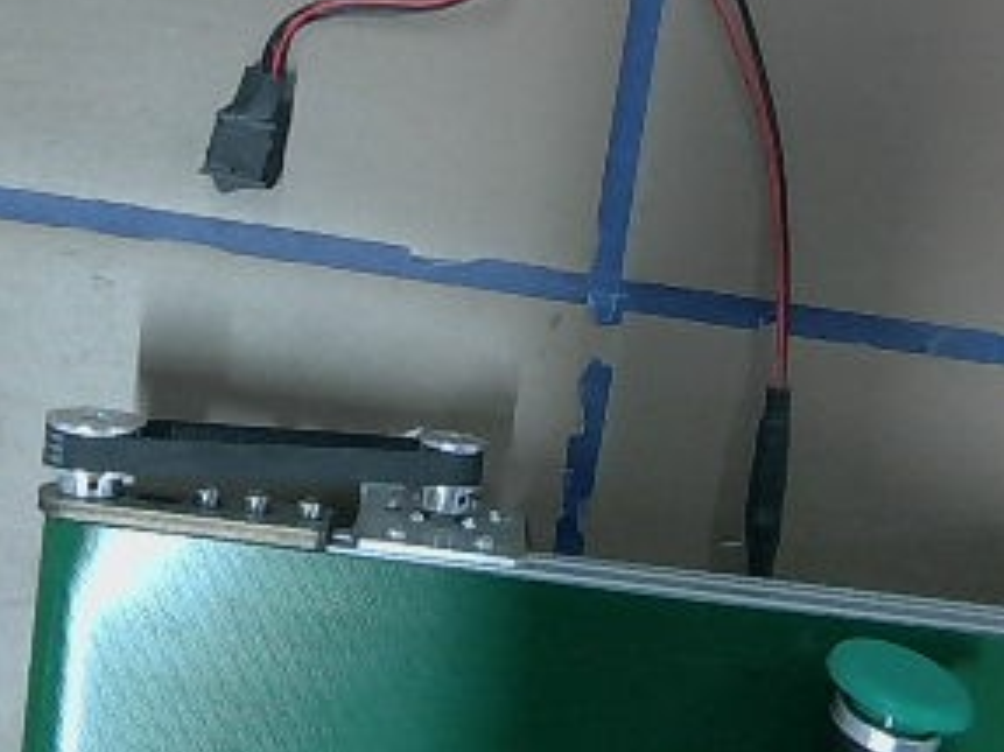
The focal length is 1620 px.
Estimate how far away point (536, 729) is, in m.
0.438
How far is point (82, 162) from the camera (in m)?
0.509
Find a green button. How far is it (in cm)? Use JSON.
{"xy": [904, 690], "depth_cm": 42.3}
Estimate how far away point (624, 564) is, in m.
0.464
